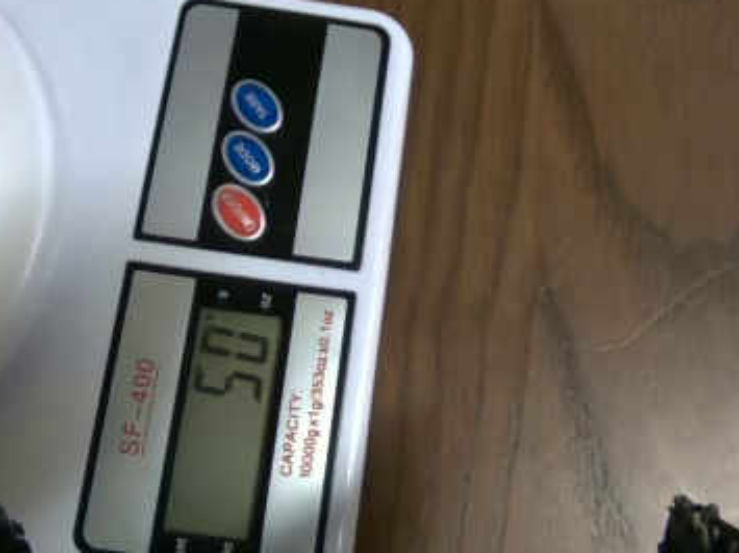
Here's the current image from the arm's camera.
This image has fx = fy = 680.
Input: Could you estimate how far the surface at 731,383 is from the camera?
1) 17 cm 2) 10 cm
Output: 1
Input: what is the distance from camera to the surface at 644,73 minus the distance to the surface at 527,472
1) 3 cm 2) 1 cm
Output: 1
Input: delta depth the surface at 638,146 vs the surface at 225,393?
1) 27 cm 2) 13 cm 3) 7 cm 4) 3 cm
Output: 4
